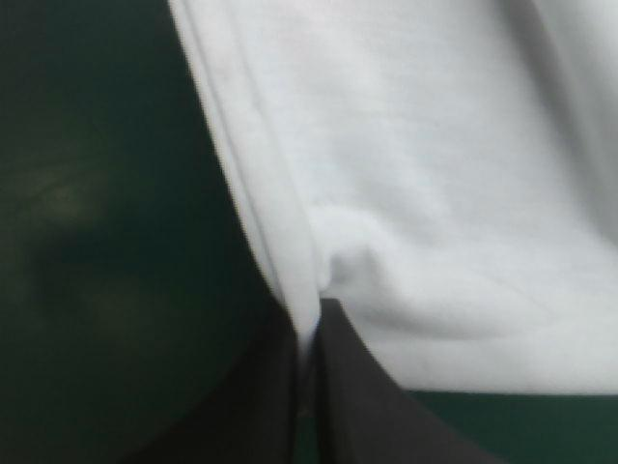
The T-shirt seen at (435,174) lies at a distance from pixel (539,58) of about 40 mm.
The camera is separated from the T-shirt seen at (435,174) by 128 mm.
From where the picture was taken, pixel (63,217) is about 109 mm away.
